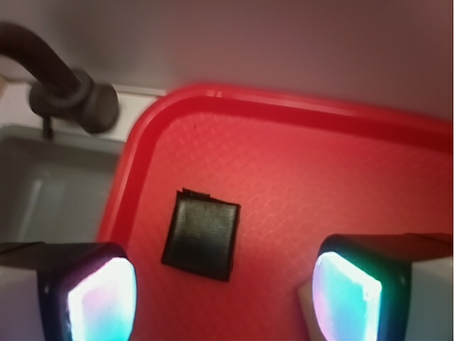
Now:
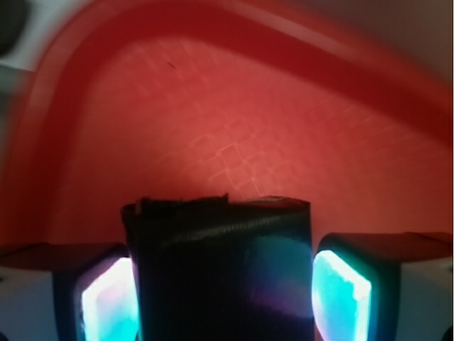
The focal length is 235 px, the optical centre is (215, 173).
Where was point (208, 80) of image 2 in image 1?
[215, 131]
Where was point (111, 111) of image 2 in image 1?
[166, 154]
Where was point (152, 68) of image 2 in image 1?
[185, 130]
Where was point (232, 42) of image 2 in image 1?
[224, 110]
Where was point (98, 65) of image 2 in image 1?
[158, 132]
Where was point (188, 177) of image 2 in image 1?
[209, 184]
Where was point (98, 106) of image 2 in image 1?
[159, 153]
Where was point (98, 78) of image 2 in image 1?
[158, 139]
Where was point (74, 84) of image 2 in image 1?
[148, 143]
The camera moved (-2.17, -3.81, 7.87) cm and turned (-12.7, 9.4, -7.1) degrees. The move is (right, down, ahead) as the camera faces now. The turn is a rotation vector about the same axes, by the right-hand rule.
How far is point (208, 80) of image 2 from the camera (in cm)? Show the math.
Match in image 1: (215, 131)
Lens distortion: small
With the camera's turn undone = (215, 131) rotated by (12.7, -9.4, 7.1) degrees = (184, 71)
Parallax in x = 184 - 208 = -24 px
Pixels from centre = 184 - 215 = -31 px
Depth = (focal length × move right - pixels from centre × move ahead) / parallax = (235 × (-2.17) - (-31) × 7.87) / (-24) = (-509.95 - (-243.97)) / (-24) = -265.98 / (-24) = 11.1 cm
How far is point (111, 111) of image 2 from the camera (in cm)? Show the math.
Match in image 1: (166, 154)
Lens distortion: small
With the camera's turn undone = (166, 154) rotated by (12.7, -9.4, 7.1) degrees = (127, 88)
Parallax in y = 88 - 111 = -23 px
Pixels from centre = 88 - 173 = -85 px
Depth = (focal length × move down - pixels from centre × move ahead) / parallax = (235 × (-3.81) - (-85) × 7.87) / (-23) = (-895.35 - (-668.95)) / (-23) = -226.4 / (-23) = 9.8 cm
